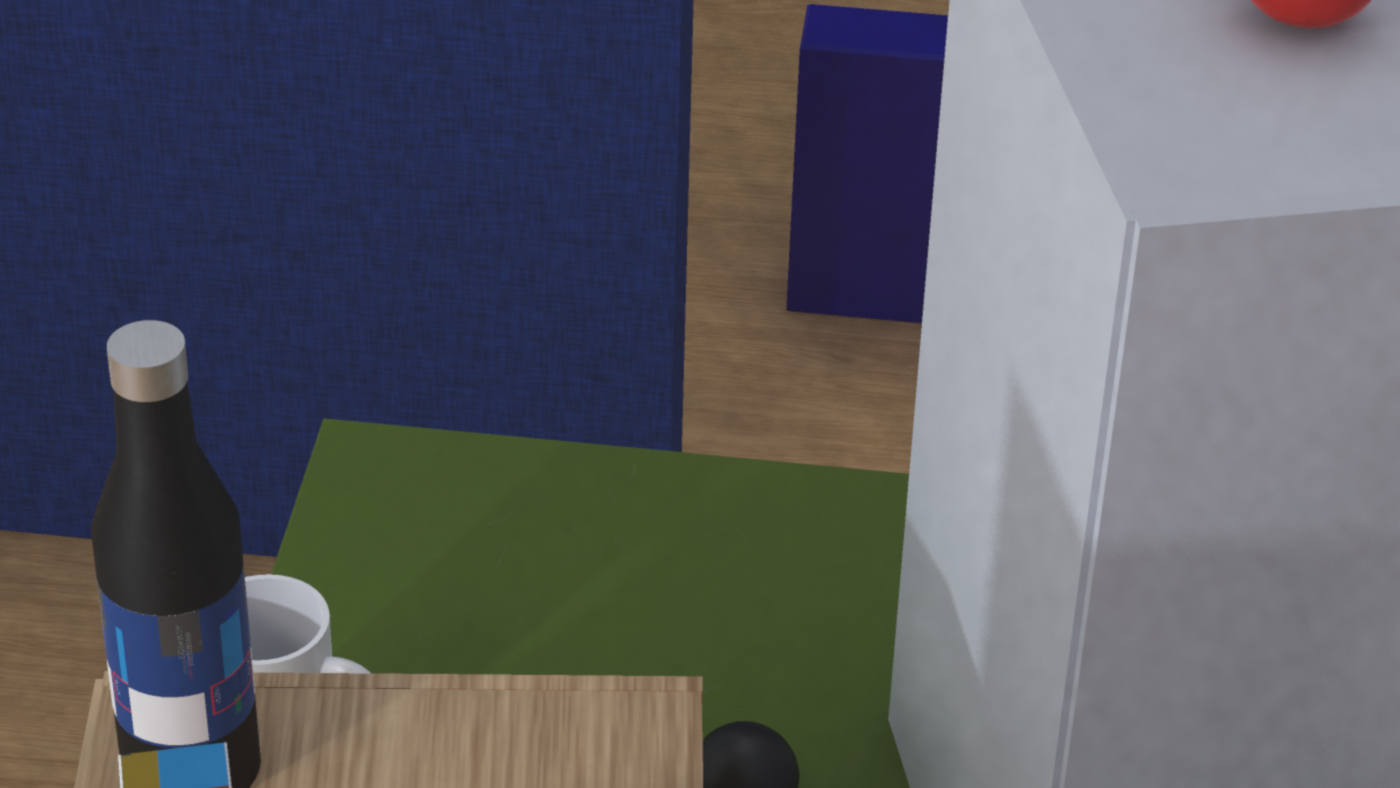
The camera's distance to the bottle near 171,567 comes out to 1.27 metres.
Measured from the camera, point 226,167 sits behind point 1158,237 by 1.70 metres.
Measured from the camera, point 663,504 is 1.83 metres away.
